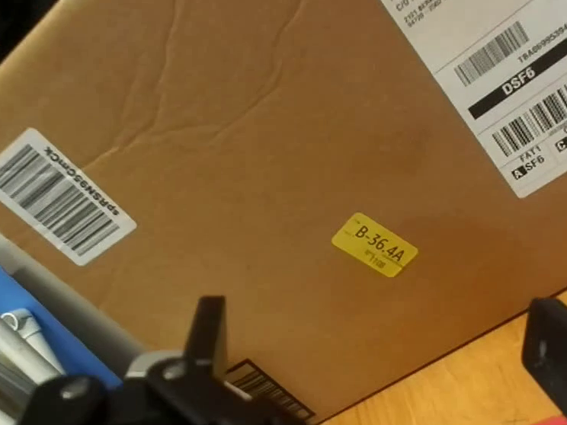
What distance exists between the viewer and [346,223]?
0.319 m

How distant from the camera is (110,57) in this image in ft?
0.871

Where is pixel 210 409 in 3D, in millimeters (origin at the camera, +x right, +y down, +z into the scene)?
(-13, 35, 96)

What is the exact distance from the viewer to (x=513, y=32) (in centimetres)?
26.7

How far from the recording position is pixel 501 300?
0.356m

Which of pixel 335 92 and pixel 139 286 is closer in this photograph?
pixel 335 92

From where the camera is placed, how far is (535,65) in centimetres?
27.6

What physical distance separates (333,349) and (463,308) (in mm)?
89

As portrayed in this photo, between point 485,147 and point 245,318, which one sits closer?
point 485,147

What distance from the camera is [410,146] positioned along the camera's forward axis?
0.295 meters

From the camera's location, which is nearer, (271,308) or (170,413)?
(170,413)

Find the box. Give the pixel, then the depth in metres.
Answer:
[239, 190], 0.306 metres

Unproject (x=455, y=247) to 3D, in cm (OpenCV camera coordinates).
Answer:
(10.1, 2.1, 33.2)

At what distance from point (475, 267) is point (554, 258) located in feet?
0.153

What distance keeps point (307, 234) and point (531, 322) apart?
0.175 metres

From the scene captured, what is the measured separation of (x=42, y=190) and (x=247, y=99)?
124mm

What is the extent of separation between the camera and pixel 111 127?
0.284m

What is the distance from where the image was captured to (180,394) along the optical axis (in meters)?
0.106
